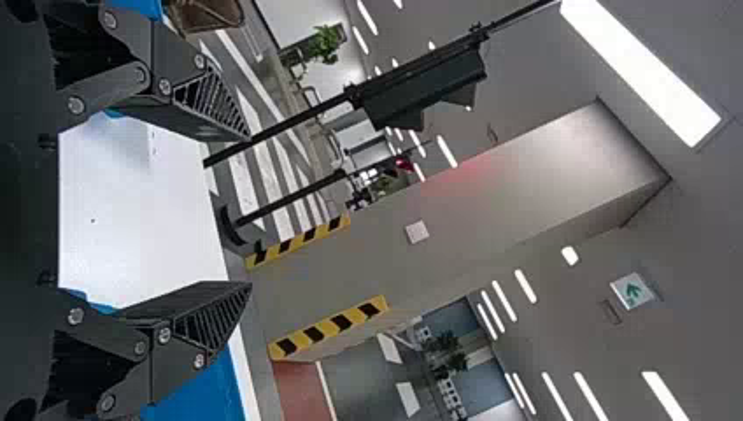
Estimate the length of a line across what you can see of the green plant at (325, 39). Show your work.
Physical size ≈ 65.0 cm
Opposite edges: (321, 61), (328, 27)
Size in the image = √((328 - 321)² + (61 - 27)²) = 35 px
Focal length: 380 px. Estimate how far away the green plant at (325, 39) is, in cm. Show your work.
Depth = focal length × physical size / size in the image = 380 × 65.0 / 35 = 705.7 cm
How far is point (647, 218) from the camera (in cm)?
265.5
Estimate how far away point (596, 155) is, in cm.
244.0
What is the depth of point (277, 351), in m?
2.396
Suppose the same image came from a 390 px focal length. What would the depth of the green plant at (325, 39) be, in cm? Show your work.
Depth = focal length × physical size / size in the image = 390 × 65.0 / 35 = 724.3 cm
